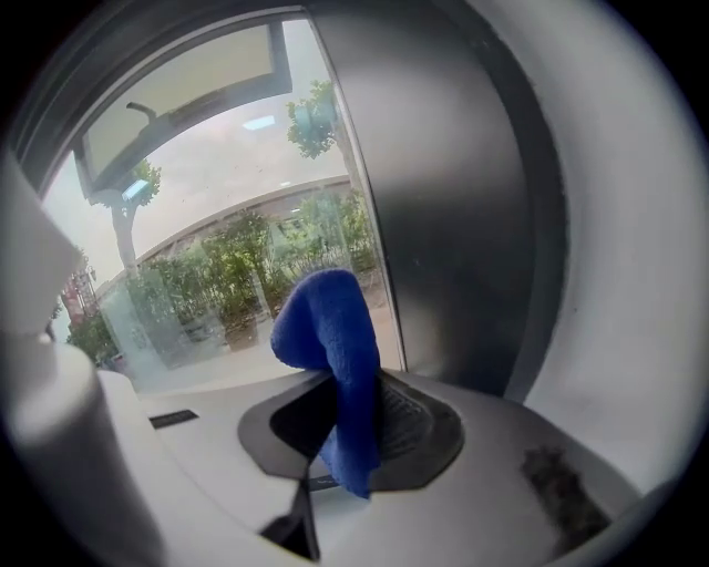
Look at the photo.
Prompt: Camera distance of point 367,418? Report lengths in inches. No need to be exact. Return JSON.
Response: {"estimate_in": 3}

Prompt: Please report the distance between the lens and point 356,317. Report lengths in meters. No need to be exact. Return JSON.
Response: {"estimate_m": 0.10}

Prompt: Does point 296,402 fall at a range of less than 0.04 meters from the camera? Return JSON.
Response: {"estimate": false}

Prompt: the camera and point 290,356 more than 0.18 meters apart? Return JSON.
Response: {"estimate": false}

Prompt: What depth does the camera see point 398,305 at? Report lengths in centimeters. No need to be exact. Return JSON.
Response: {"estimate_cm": 15}

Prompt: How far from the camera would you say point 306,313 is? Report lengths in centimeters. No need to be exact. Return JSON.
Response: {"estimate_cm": 10}

